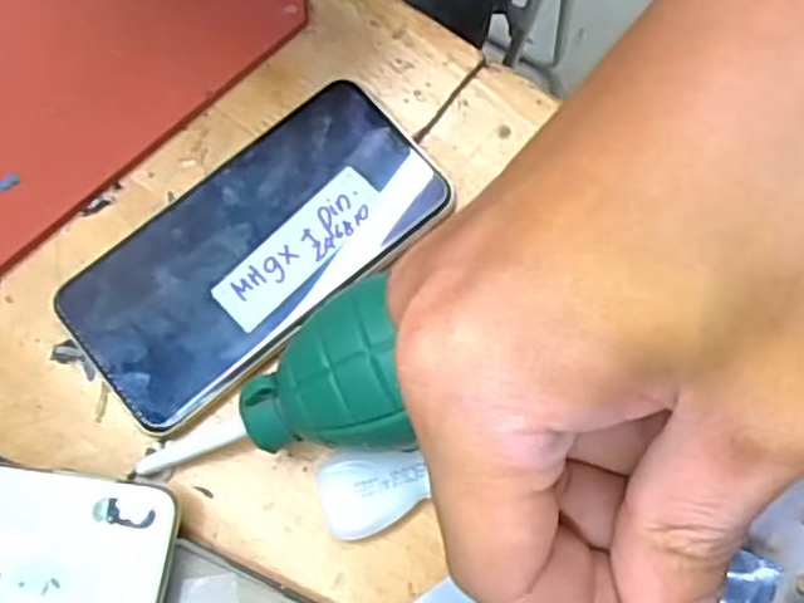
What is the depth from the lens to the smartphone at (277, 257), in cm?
32.9
